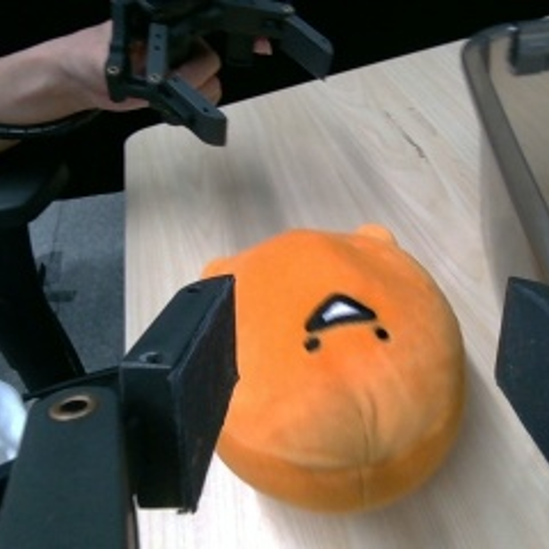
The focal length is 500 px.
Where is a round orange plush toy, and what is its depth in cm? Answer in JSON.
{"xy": [339, 435], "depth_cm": 17.5}
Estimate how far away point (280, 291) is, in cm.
20.6
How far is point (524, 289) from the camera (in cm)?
9.3
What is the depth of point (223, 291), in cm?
9.5
